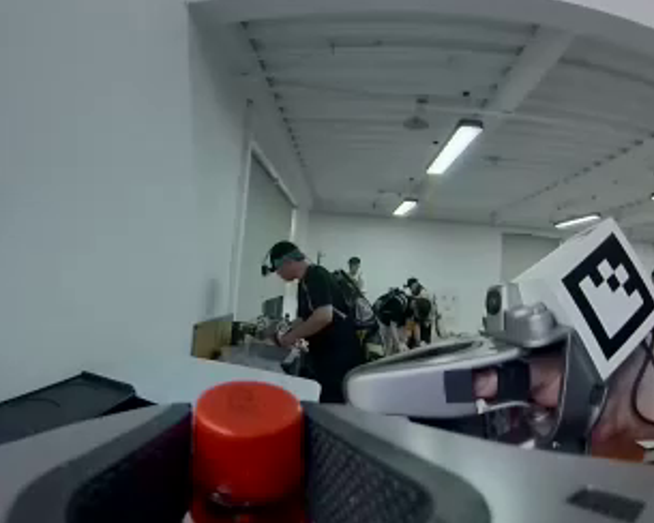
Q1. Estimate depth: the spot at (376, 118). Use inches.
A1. 123.3

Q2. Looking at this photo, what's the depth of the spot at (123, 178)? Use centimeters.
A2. 99.9

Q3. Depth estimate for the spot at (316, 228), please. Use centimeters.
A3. 523.3

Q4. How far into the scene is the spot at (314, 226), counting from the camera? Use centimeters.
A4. 524.0

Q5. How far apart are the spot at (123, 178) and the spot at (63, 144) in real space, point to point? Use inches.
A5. 12.1

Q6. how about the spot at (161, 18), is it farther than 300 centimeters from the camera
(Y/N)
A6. N

